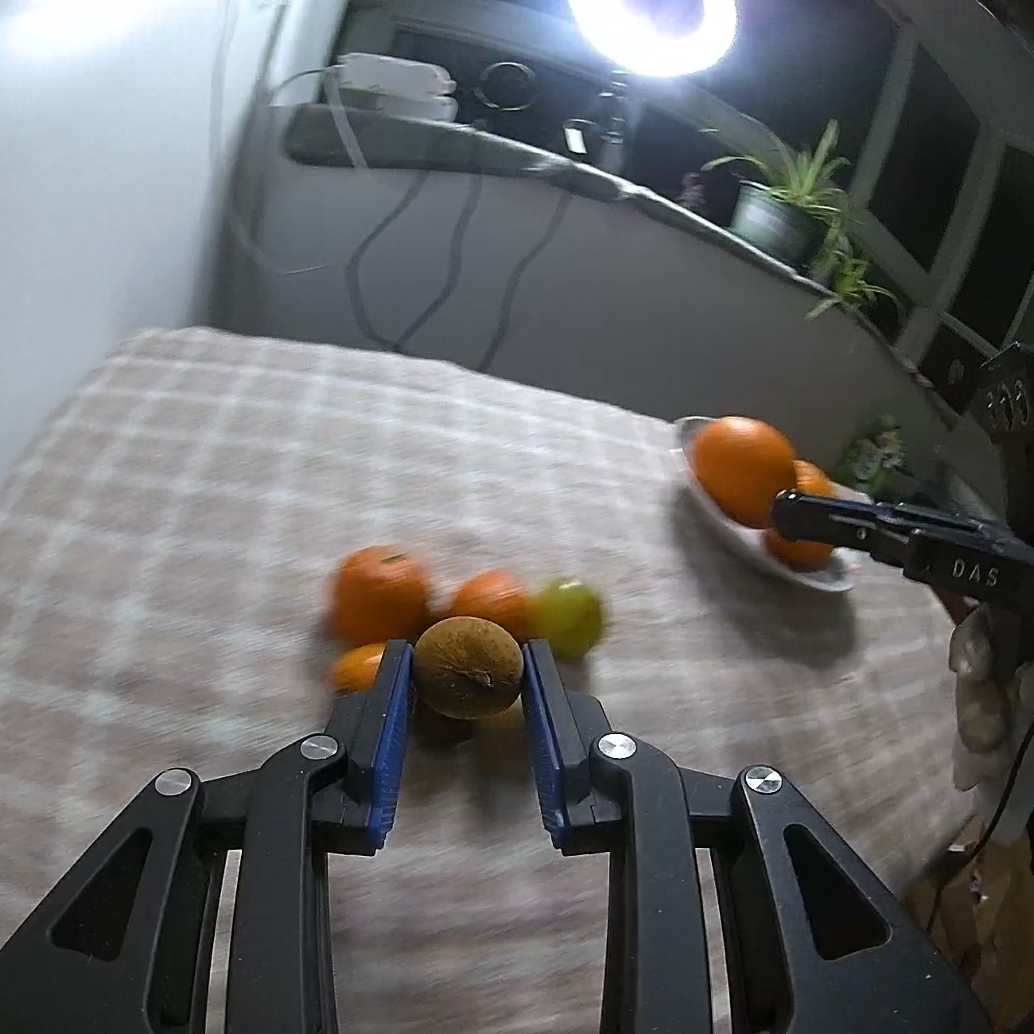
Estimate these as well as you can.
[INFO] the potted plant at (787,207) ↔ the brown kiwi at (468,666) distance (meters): 0.842
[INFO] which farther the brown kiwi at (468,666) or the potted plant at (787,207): potted plant
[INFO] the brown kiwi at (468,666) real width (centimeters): 2.5
